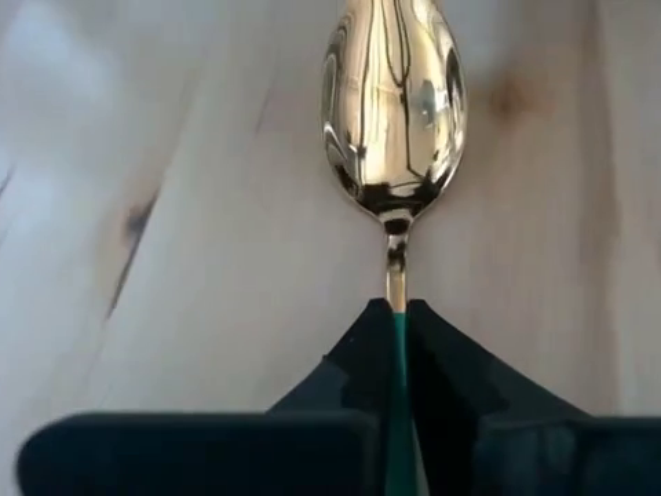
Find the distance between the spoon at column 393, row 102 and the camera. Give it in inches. Approximately 4.3 inches.
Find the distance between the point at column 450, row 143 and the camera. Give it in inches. Approximately 4.3 inches.
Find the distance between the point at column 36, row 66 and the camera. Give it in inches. Approximately 6.5 inches.
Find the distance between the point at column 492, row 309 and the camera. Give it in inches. Approximately 4.1 inches.
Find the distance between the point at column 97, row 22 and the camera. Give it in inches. Approximately 6.7 inches.
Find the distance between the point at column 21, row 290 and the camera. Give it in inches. Approximately 5.0 inches.
